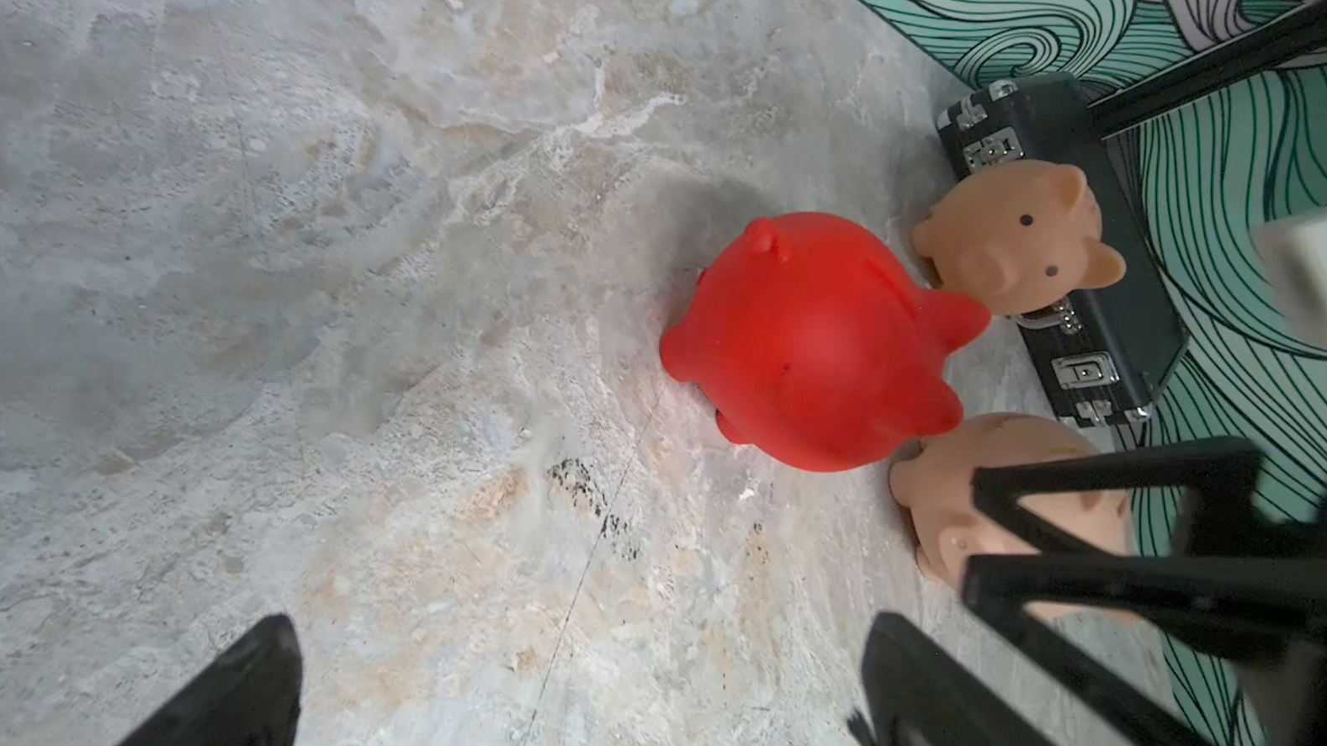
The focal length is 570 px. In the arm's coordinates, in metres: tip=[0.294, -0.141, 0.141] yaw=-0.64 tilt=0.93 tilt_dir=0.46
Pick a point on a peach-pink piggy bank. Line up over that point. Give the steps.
Peach-pink piggy bank: at (1009, 236)
Spot straight below the gripper: (388, 572)
Gap right in the image ≈ 0.390 m
Gap up in the image ≈ 0.189 m
Image right, in the arm's axes = (cos(yaw), sin(yaw)) = (cos(-0.64), sin(-0.64)) = (0.802, -0.597)
Image up, in the arm's axes = (-sin(yaw), cos(yaw)) = (0.597, 0.802)
Move = gap right × image right + gap up × image up = 0.390 × (0.802, -0.597) + 0.189 × (0.597, 0.802) = (0.426, -0.081) m
Goal = tip + move = (0.294, -0.141) + (0.426, -0.081) = (0.720, -0.222) m
Distance to move = √(0.426² + (-0.081)²) = 0.434 m
Lined up to begin with (within 0.02 m)? 0.434 ≥ 0.02, so no
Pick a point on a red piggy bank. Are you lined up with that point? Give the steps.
Red piggy bank: at (813, 338)
Spot straight below the gripper: (388, 572)
Gap right in the image ≈ 0.152 m
Gap up in the image ≈ 0.084 m
Image right, in the arm's axes = (cos(yaw), sin(yaw)) = (cos(-0.64), sin(-0.64)) = (0.802, -0.597)
Image up, in the arm's axes = (-sin(yaw), cos(yaw)) = (0.597, 0.802)
Move = gap right × image right + gap up × image up = 0.152 × (0.802, -0.597) + 0.084 × (0.597, 0.802) = (0.172, -0.023) m
Goal = tip + move = (0.294, -0.141) + (0.172, -0.023) = (0.466, -0.164) m
Distance to move = √(0.172² + (-0.023)²) = 0.174 m
Lined up (within 0.02 m)? 0.174 ≥ 0.02, so no
